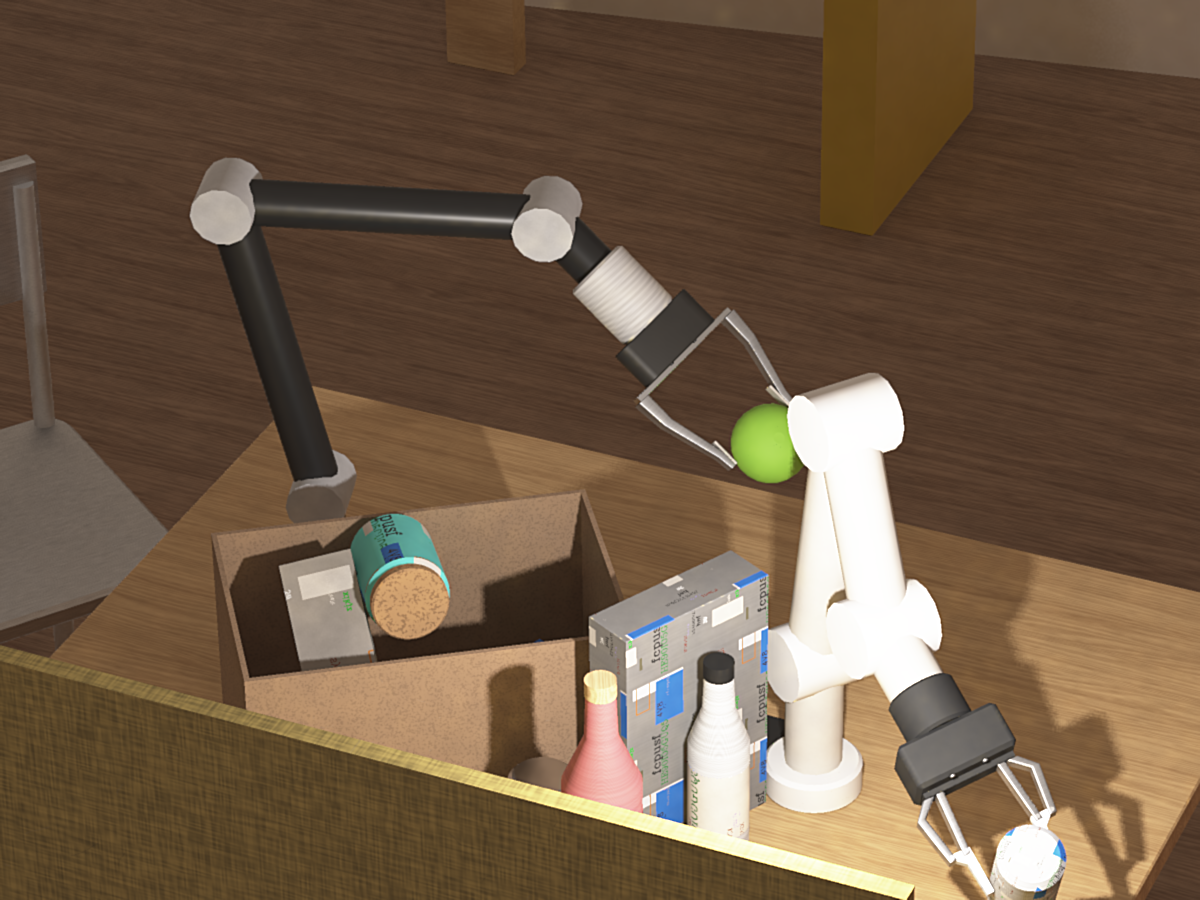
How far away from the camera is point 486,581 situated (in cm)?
459.4

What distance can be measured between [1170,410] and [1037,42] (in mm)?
1133

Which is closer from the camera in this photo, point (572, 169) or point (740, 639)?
point (740, 639)

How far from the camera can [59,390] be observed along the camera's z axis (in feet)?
22.571

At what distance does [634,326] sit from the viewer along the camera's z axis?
457.0cm

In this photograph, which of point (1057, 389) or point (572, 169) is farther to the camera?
point (572, 169)

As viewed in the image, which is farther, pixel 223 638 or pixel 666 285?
pixel 666 285

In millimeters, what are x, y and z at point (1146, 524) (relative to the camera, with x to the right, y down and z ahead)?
(791, 108, 6536)

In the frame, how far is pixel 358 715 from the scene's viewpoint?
4.336 m

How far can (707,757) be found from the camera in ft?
14.161

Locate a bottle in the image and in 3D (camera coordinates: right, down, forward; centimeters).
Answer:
(719, 756), at (11.4, 29.3, 431.4)

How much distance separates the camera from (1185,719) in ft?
15.067

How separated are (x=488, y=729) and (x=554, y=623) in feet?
0.937

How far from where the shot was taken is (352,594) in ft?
14.564

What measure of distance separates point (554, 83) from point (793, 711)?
339.1 centimetres

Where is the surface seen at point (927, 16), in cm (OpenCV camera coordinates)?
(52.6, -69.7, 725.8)

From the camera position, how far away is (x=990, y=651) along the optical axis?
469.7 centimetres

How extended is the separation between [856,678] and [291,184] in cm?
78.9
